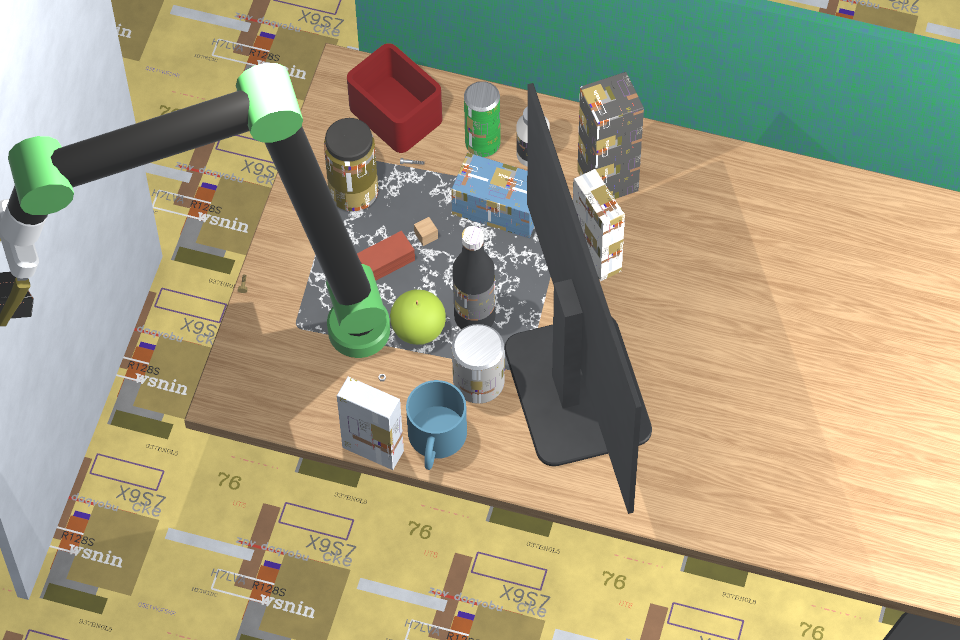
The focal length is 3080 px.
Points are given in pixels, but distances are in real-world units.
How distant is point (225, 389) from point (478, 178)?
48.4 centimetres

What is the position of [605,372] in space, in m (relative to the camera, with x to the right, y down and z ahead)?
(0.168, 0.070, 4.116)

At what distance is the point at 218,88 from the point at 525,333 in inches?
55.75

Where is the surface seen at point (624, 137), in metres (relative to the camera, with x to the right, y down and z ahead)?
(0.208, -0.263, 4.447)

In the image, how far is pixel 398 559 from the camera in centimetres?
523.1

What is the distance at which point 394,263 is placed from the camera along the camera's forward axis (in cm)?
451.6

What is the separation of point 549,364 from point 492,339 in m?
0.130

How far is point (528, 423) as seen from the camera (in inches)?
173.24

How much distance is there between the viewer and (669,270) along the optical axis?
14.864 ft

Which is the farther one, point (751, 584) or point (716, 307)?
point (751, 584)

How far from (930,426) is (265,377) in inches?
37.66

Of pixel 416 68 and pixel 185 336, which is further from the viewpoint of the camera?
pixel 185 336

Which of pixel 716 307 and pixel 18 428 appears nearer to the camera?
pixel 716 307

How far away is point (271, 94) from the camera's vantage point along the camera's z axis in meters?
3.872

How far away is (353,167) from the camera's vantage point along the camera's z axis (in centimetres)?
447.2

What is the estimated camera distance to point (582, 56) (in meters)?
4.870

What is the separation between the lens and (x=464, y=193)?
451.4 cm
